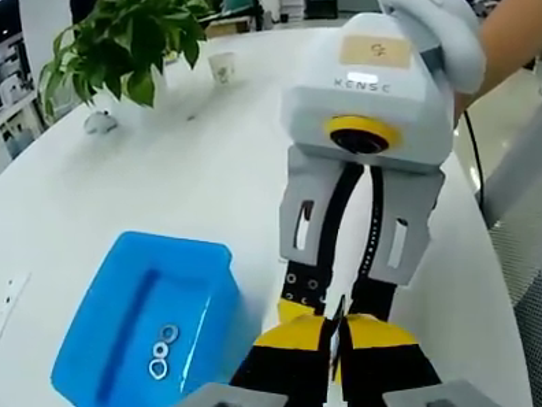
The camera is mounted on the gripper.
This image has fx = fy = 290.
The surface at x=526, y=89 and the surface at x=208, y=45: distance? About 147in.
between the surface at x=159, y=143 and the surface at x=370, y=266 which is further from camera The surface at x=159, y=143 is further.
At what distance from the camera does the surface at x=208, y=45 appear? Maybe 51in.
Is the gap between the camera and the surface at x=200, y=282 smaller than 5.4in? Nope.
How far does the camera sit from the surface at x=526, y=89? I'd say 93in.
The surface at x=385, y=92 and the surface at x=452, y=224: which one is nearer to the camera? The surface at x=385, y=92.
